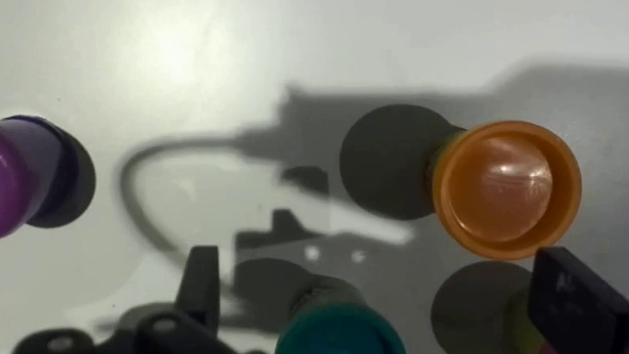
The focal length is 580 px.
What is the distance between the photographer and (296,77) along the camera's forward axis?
0.838 ft

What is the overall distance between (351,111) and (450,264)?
8.3 centimetres

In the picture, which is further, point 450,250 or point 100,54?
point 450,250

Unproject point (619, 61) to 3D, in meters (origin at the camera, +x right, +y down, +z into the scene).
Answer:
(0.130, -0.049, 0.263)

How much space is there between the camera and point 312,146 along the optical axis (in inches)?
10.24

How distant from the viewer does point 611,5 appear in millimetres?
259

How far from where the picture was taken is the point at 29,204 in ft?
0.67

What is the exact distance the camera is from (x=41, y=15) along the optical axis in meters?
0.24

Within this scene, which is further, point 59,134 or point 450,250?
point 450,250

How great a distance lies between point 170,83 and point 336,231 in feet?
0.33

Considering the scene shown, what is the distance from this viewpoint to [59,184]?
238 mm

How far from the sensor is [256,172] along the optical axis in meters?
0.26

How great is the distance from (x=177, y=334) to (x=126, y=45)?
0.17 metres

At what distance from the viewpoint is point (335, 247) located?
0.876ft

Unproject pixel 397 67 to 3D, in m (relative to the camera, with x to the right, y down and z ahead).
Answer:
(0.035, -0.048, 0.257)

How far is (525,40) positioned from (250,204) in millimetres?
138

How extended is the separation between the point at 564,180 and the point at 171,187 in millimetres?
159

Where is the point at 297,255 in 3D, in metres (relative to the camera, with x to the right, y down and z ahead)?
(-0.008, 0.036, 0.266)

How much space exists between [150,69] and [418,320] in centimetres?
16.7

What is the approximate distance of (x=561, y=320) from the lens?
0.15 m
